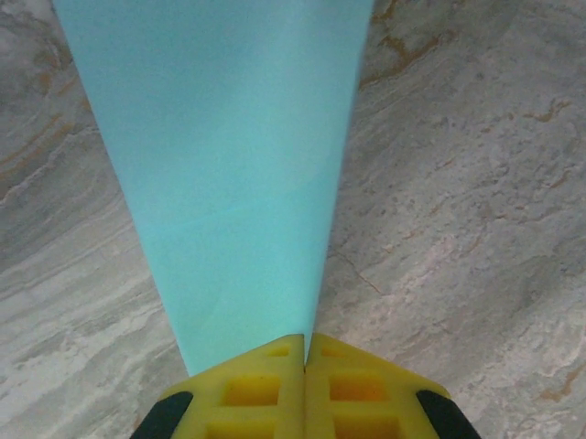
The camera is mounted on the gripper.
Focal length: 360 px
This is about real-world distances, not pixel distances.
The estimated distance from the point at (564, 218) to the point at (73, 113) is 0.147 m.
The estimated depth of the point at (221, 176) from the camera is 0.097 m.
Along the camera's viewing axis, the point at (127, 121) is 0.094 m out.
